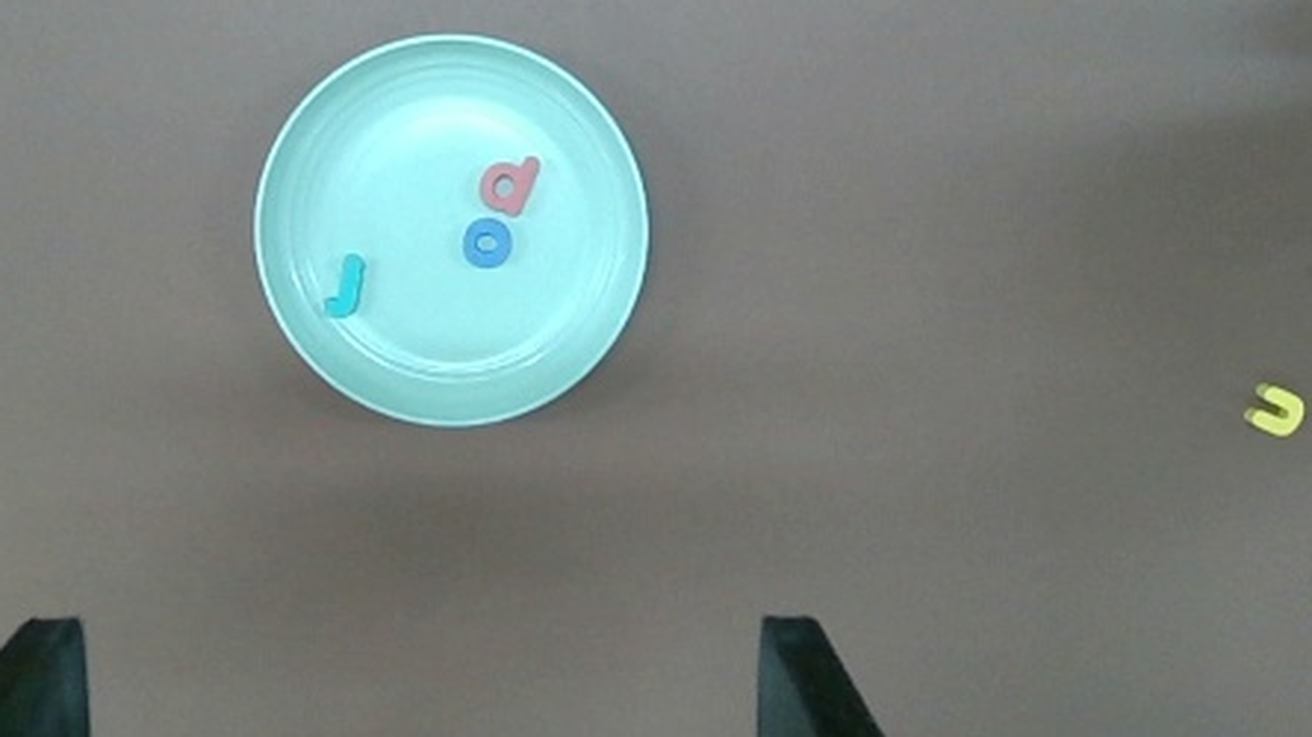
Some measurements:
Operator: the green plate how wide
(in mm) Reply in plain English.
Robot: The width across the green plate works out to 196 mm.
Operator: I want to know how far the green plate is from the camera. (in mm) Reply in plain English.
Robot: The estimated depth of the green plate from the camera is 589 mm.
